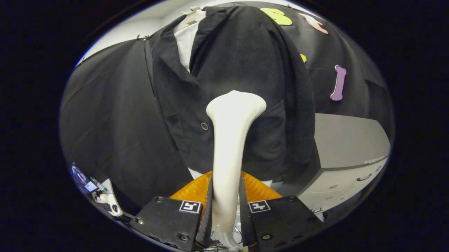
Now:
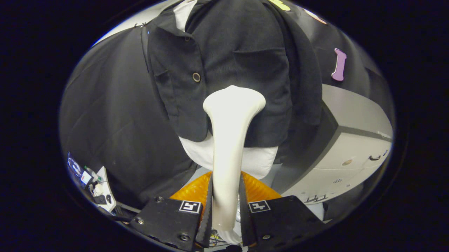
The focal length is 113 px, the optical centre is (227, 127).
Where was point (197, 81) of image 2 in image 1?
[205, 127]
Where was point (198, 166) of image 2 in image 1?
hidden
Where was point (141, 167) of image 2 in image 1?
[146, 184]
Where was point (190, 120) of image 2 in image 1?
[199, 157]
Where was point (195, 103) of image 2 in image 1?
[203, 145]
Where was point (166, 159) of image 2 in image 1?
[171, 177]
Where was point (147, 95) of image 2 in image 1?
[153, 116]
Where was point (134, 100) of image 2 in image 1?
[140, 121]
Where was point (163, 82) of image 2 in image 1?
[173, 120]
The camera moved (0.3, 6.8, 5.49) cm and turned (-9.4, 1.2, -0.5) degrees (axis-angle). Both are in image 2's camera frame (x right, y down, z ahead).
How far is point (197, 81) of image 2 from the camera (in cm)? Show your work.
Same point in image 1: (205, 127)
Lens distortion: too large to triangulate
Estimated depth ≈ 21.4 cm
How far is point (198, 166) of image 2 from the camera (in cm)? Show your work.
Same point in image 1: hidden, so can't triangulate
Estimated depth ≈ 133.4 cm
